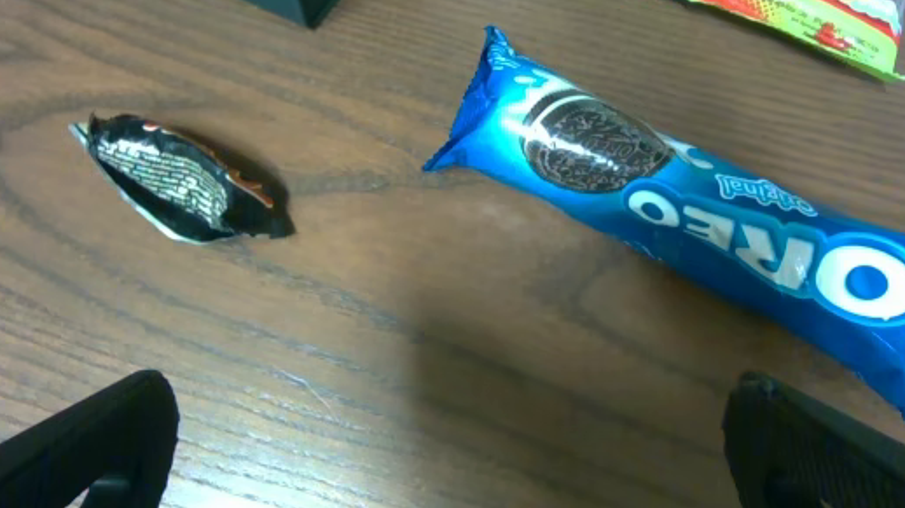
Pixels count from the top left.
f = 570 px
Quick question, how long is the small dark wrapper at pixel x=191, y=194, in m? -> Estimated 0.083 m.
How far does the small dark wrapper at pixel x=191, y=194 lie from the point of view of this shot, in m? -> Looks like 0.190 m.
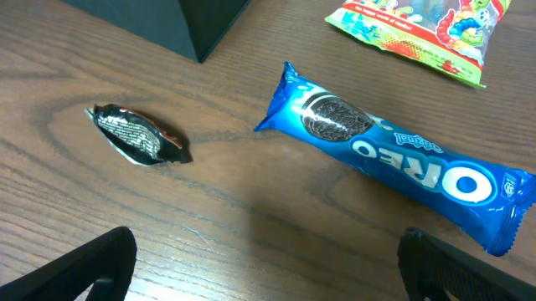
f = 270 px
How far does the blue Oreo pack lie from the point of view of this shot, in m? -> Looks like 0.162 m.
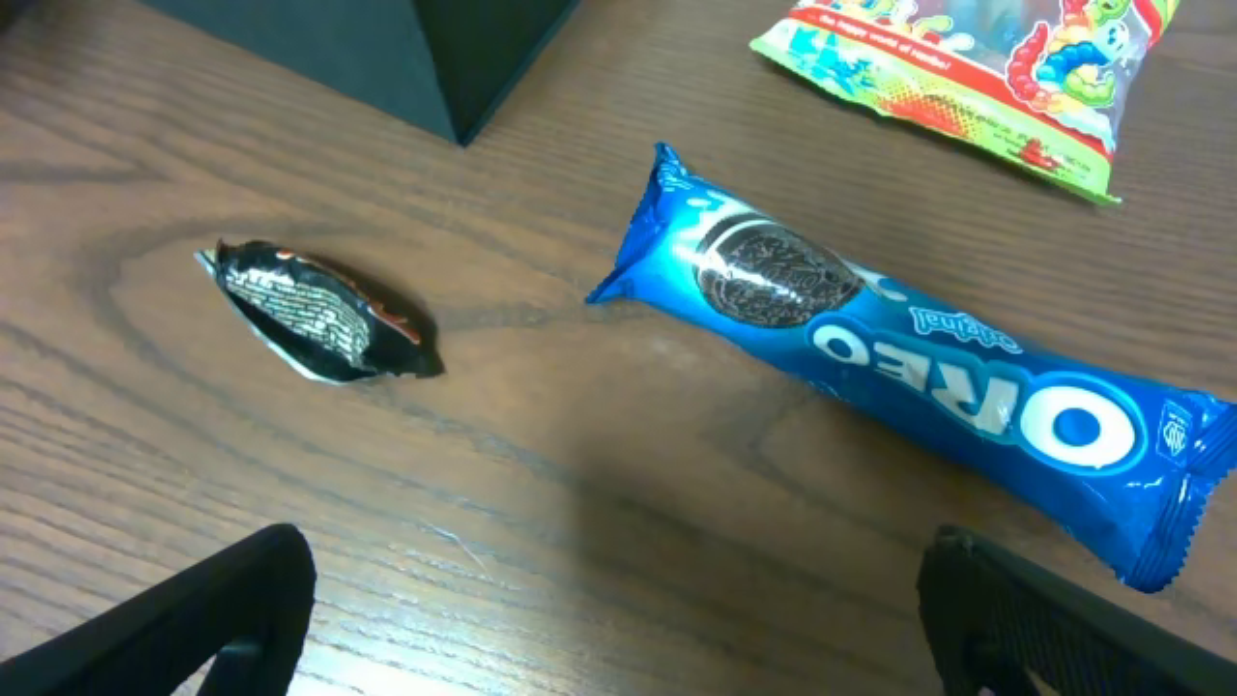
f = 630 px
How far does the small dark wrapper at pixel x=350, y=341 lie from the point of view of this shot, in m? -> Looks like 0.188 m.
